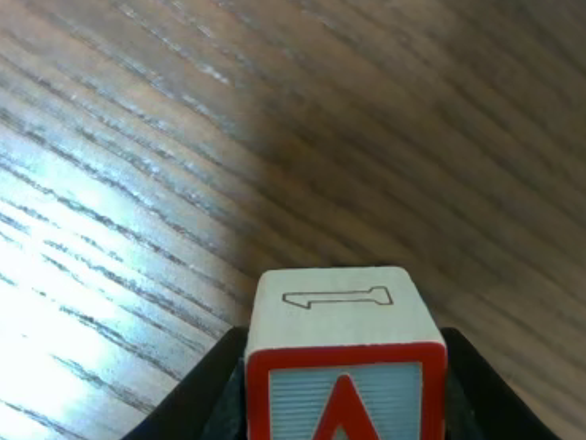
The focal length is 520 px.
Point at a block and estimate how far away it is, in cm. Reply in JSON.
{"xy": [345, 351], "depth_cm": 7.5}
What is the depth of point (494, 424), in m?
0.061
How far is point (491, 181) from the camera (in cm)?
10.9
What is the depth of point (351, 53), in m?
0.100
